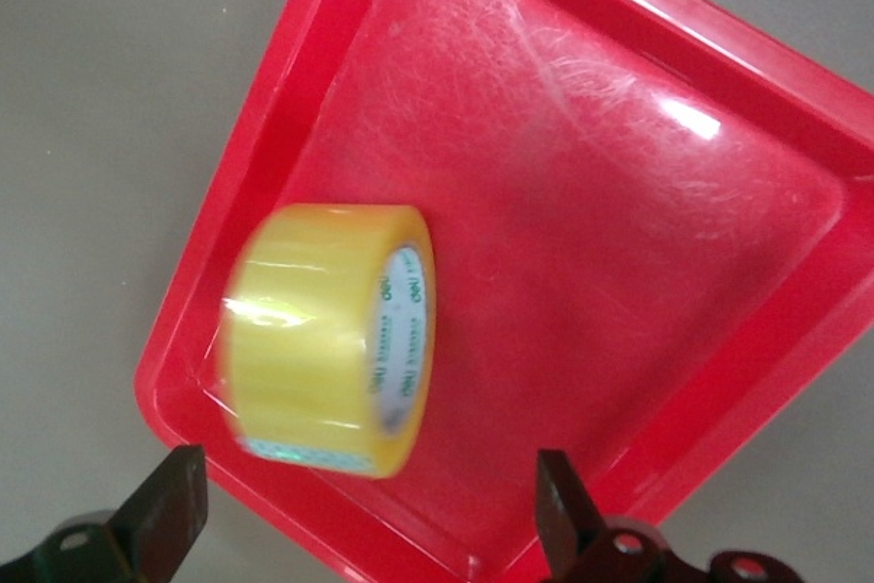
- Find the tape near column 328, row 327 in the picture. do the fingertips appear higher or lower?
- The fingertips are lower in the picture.
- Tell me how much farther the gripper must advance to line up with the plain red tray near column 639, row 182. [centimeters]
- 8.7 centimeters.
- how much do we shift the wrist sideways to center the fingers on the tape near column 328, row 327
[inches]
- 0.7 inches to the left, approximately.
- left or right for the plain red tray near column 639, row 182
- Right, that's it.
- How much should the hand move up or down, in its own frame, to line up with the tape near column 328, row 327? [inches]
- Move the gripper 1.3 inches up.
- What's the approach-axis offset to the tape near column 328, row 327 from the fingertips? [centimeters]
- 2.8 centimeters in the pointing direction.
